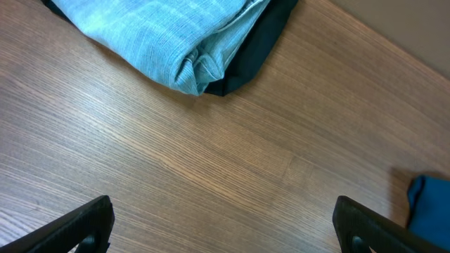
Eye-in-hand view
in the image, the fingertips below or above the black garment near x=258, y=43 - Below.
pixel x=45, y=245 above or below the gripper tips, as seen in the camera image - Below.
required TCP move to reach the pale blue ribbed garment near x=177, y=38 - Left by 0.046 meters, up by 0.052 meters, forward by 0.166 meters.
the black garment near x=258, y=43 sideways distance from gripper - Right by 0.046 meters.
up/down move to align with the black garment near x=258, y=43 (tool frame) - Up by 0.038 meters.
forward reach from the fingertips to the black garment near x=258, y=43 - 0.259 meters.
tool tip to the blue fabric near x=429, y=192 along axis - 0.215 meters.
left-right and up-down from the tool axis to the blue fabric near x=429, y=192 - Right by 0.334 meters, down by 0.186 meters.
